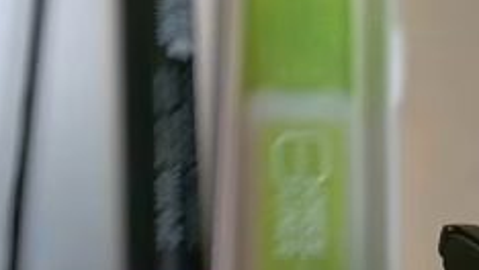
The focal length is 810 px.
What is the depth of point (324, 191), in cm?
17.8
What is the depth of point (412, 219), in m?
0.186
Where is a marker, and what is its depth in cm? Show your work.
Location: (164, 226)
Opposite edges: (127, 179), (196, 178)
Span in the image = √((196 - 127)² + (179 - 178)²) = 69 px
Physical span ≈ 1.5 cm
Depth = focal length · physical span / span in the image = 810 · 1.5 / 69 = 17.6 cm
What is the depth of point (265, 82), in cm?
18.5
